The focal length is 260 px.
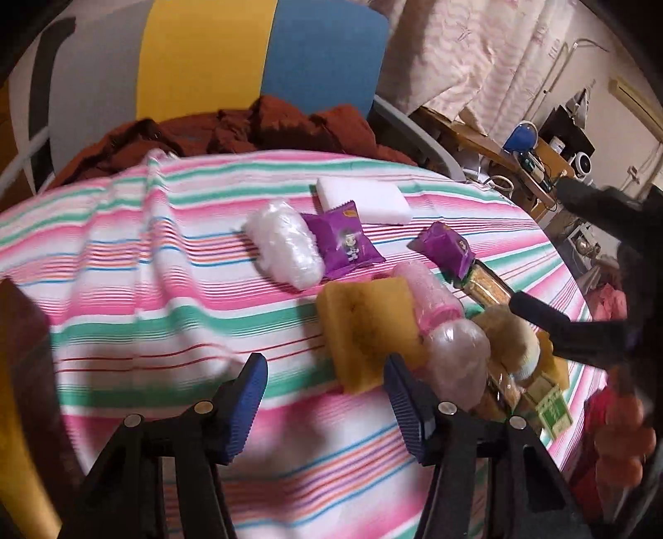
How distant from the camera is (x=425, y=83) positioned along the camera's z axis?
23.86 inches

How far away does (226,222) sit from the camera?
20.3 cm

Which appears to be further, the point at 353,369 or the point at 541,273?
the point at 541,273

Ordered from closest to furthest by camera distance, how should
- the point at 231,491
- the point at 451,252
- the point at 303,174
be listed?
the point at 231,491 → the point at 451,252 → the point at 303,174

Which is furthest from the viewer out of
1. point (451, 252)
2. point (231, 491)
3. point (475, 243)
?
point (475, 243)

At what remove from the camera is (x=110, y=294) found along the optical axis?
0.439 feet

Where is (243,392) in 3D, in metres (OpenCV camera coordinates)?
(-0.031, 0.038, 0.086)

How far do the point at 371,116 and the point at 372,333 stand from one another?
2.807 feet

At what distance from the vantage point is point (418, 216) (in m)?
0.286

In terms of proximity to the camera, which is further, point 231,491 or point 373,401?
point 373,401

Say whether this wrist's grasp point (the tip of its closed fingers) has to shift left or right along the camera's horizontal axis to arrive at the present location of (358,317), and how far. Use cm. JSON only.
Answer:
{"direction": "right", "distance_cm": 2.0}

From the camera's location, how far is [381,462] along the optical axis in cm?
13.2

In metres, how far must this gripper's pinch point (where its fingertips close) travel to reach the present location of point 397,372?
0.043

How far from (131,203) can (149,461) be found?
0.228m

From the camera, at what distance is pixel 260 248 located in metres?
0.181

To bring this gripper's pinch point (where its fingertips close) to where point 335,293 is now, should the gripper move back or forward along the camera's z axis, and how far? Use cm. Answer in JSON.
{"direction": "forward", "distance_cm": 2.6}

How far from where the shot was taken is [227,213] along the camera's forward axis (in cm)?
20.8

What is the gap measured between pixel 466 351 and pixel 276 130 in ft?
1.450

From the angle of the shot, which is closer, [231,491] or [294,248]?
[231,491]

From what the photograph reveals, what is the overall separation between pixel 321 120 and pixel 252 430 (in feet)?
1.256

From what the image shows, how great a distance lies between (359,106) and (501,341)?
31.95 inches

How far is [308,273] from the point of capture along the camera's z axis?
0.173m

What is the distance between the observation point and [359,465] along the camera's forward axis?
0.128 m

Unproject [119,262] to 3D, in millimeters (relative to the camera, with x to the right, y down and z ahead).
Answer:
(-159, -21, 149)

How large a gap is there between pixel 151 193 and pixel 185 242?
65mm

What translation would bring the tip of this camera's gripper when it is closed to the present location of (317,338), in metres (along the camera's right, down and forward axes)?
(-0.006, -0.002, 0.040)

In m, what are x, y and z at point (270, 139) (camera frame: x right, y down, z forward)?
(-0.104, -0.283, 0.411)
